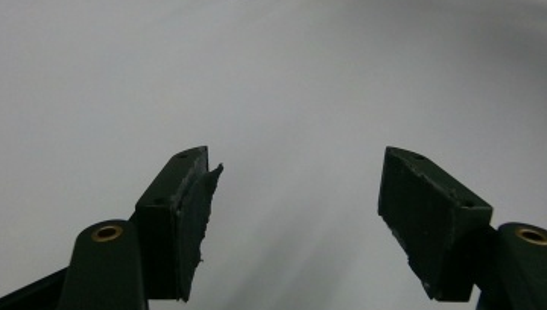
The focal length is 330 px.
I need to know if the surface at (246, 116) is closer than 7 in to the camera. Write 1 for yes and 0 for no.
0
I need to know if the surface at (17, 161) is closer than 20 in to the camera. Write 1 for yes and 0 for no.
1
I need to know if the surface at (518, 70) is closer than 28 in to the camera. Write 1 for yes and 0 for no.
1
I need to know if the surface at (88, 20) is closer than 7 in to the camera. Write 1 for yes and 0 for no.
0
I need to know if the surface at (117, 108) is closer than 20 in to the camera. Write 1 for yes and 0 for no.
1
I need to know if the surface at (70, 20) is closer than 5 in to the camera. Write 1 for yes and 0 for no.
0
